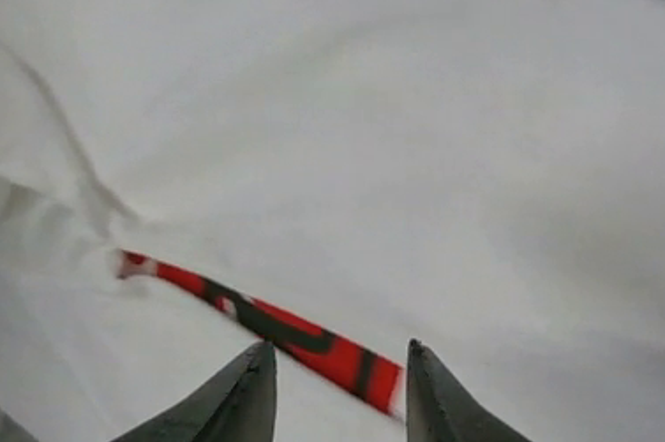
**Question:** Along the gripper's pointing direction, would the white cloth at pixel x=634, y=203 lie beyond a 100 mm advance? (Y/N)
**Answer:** N

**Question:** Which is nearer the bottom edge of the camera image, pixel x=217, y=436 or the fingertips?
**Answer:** pixel x=217, y=436

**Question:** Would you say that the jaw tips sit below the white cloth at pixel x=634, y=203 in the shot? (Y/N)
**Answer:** Y

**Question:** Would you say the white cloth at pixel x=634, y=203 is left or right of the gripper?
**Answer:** right

